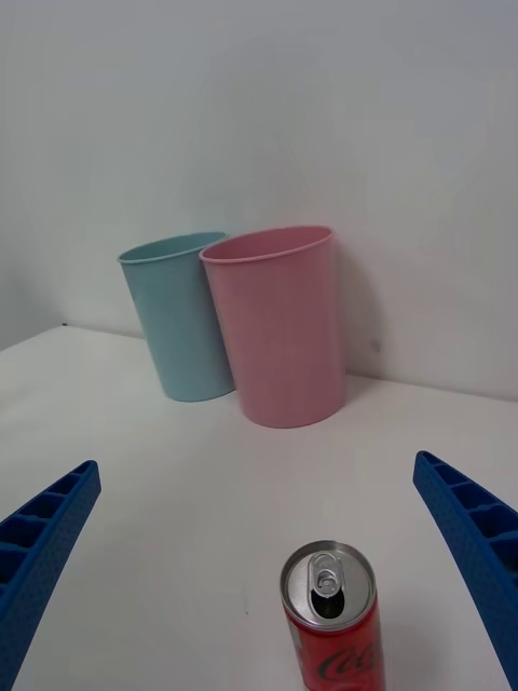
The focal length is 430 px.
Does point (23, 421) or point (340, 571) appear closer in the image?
point (340, 571)

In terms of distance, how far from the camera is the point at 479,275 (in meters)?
0.474

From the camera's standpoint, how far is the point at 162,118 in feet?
2.098

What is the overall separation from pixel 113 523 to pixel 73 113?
70.5 centimetres

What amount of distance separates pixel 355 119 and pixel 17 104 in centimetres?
73.1

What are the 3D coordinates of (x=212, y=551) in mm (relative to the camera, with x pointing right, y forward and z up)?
(-39, 385, -185)

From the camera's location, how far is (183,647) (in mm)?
311

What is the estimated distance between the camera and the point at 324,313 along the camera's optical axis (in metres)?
0.487

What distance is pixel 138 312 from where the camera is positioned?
0.605 metres

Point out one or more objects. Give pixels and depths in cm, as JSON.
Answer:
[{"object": "can", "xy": [332, 615], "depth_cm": 21.6}]

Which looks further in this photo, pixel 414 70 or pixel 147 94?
pixel 147 94

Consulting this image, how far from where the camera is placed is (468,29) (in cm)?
38.8

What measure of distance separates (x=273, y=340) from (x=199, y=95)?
0.371 meters

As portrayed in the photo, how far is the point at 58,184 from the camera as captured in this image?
34.43 inches

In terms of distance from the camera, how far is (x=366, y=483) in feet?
1.408

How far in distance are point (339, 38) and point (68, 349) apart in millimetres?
792

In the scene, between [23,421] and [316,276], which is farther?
[23,421]

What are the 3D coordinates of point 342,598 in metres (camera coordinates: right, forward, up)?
(0.047, 0.222, -0.132)
